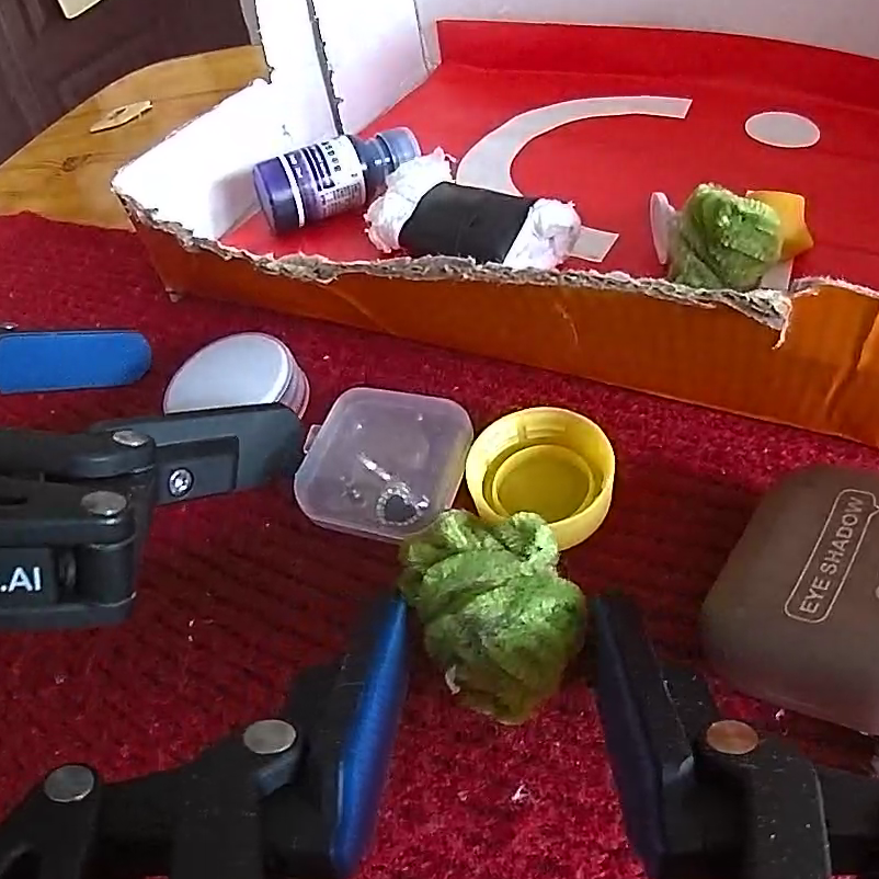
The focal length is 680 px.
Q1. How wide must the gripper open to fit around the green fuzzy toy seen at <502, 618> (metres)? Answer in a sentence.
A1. The green fuzzy toy seen at <502, 618> measures 0.025 metres across.

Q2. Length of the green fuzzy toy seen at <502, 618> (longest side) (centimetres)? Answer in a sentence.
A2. The overall length of the green fuzzy toy seen at <502, 618> works out to 3.7 centimetres.

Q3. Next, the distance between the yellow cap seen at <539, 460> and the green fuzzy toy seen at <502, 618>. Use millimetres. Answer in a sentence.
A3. The actual distance between the yellow cap seen at <539, 460> and the green fuzzy toy seen at <502, 618> is close to 50 millimetres.

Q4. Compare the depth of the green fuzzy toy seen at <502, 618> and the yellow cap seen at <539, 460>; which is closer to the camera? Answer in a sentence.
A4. Between the green fuzzy toy seen at <502, 618> and the yellow cap seen at <539, 460>, the one closer to the camera is the green fuzzy toy.

